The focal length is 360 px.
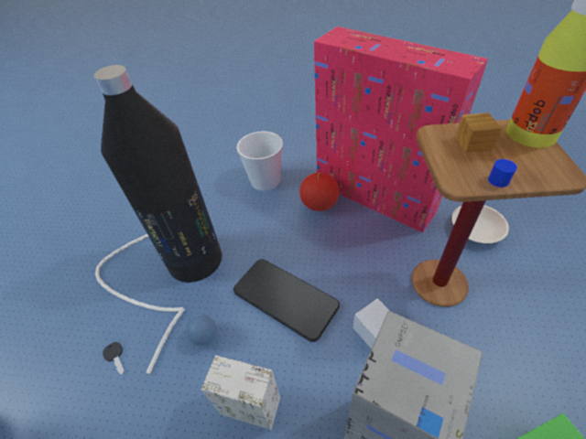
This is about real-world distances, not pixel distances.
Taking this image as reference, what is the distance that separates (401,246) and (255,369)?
1.029 feet

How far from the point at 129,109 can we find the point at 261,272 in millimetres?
289

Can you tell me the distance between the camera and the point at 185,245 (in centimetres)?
49.1

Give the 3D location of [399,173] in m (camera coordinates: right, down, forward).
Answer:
(0.159, -0.069, 0.539)

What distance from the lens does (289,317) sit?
19.47 inches

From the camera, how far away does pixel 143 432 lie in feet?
1.377

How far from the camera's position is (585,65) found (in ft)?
0.954

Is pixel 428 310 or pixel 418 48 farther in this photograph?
pixel 428 310

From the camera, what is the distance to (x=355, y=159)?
1.898 feet

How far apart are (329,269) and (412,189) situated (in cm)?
17.4

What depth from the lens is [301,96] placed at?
35.51 inches

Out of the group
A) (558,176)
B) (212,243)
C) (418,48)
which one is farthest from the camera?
(212,243)

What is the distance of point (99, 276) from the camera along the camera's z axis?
567 millimetres

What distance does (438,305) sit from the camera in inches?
19.59

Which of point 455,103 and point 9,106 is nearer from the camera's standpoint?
point 455,103

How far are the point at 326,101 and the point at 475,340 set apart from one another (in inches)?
15.26

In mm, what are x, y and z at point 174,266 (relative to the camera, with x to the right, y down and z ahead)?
(-172, 68, 524)
